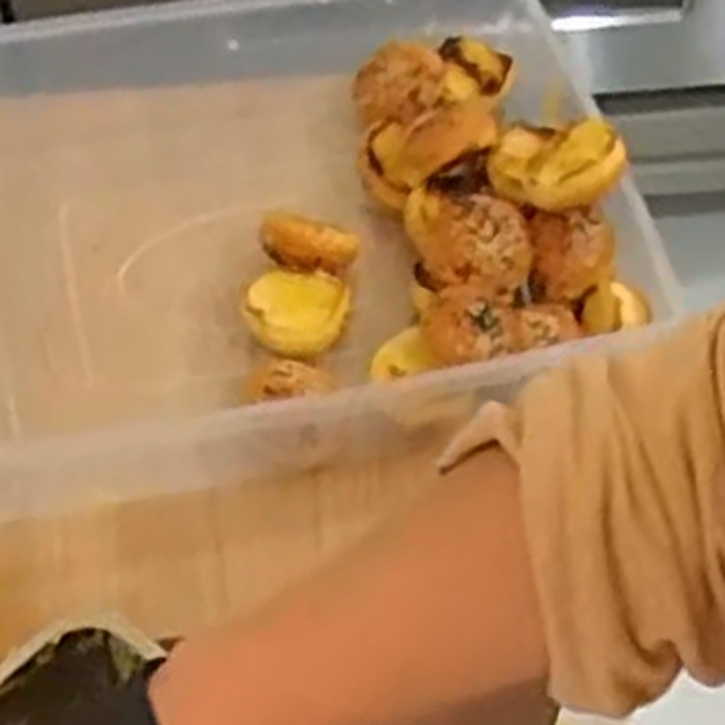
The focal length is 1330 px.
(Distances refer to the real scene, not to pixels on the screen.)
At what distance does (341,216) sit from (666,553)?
418mm

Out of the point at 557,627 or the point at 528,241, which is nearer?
the point at 557,627

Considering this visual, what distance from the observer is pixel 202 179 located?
76.0 cm

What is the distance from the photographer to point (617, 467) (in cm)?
37.1

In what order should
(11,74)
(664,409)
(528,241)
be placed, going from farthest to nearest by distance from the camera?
1. (11,74)
2. (528,241)
3. (664,409)

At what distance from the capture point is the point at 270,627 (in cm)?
42.3

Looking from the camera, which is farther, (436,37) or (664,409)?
(436,37)

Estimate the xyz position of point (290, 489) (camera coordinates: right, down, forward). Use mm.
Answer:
(-34, 61, 636)

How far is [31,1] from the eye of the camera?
4.185 feet

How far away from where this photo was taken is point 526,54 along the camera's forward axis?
811 mm

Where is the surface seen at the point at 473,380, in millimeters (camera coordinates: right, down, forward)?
(51, 9, 606)

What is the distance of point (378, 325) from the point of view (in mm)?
711

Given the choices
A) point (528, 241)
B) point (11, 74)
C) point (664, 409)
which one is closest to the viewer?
point (664, 409)

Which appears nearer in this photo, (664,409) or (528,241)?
(664,409)

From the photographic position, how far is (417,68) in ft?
2.514

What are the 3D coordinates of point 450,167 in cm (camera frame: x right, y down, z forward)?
(4.8, -10.4, 72.3)

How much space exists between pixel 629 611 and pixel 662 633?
0.012m

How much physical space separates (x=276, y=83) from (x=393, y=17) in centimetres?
7.9

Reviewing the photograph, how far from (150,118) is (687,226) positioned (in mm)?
1046

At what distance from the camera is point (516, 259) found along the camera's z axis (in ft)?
2.182

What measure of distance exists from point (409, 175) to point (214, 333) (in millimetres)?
133

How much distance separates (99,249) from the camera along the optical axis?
730mm
